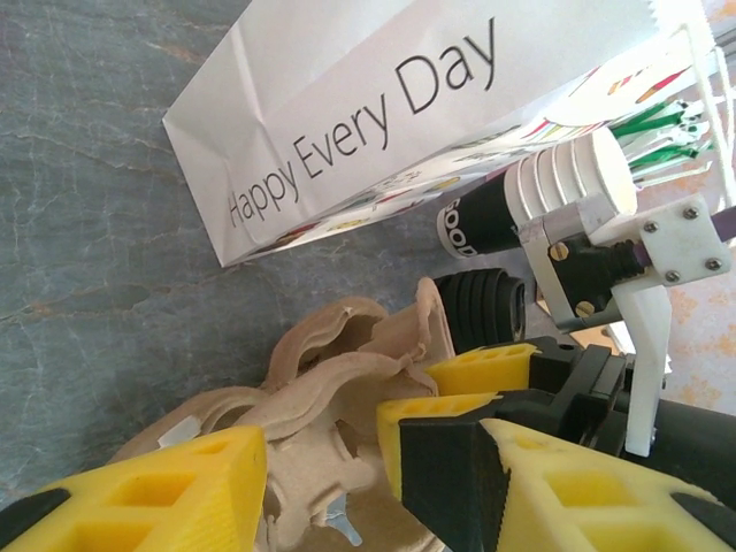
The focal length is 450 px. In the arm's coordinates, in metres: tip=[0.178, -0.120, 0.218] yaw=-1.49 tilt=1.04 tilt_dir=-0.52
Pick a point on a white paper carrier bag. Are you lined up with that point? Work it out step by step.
White paper carrier bag: pixel (334, 114)
Going straight down, the gripper lands at: (99, 439)
Error right in the picture ≈ 0.036 m
Error up in the picture ≈ 0.140 m
Picture right, in the arm's axes = (cos(yaw), sin(yaw)) = (cos(-1.49), sin(-1.49)) = (0.081, -0.997)
Picture up, in the arm's axes = (-sin(yaw), cos(yaw)) = (0.997, 0.081)
Move = error right * picture right + error up * picture up = 0.036 * (0.081, -0.997) + 0.140 * (0.997, 0.081) = (0.142, -0.025) m
New position = tip + move = (0.178, -0.120) + (0.142, -0.025) = (0.320, -0.145) m
Length of the move = sqrt(0.142^2 + (-0.025)^2) = 0.144 m
Lined up (within 0.02 m)? 0.144 >= 0.02, so no
